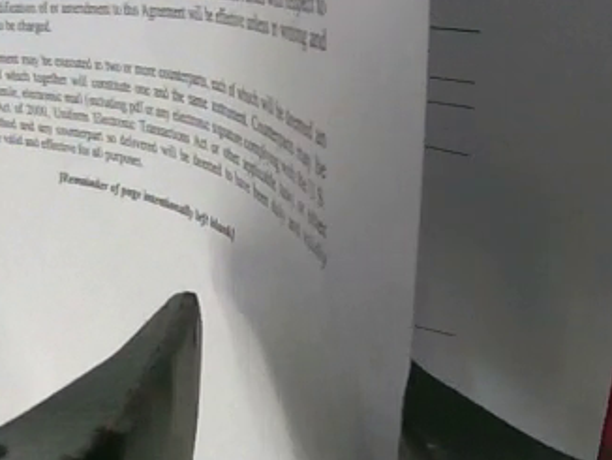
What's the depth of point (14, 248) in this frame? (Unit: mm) Estimated at 211 mm.
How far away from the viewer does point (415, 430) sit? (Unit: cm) Depth: 8.4 cm.
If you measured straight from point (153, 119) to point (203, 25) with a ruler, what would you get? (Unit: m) About 0.028 m, straight-line.
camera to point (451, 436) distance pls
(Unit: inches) Somewhere near 3.2 in.
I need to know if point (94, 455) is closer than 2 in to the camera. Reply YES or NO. NO.
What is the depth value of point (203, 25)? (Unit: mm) 153 mm from the camera.
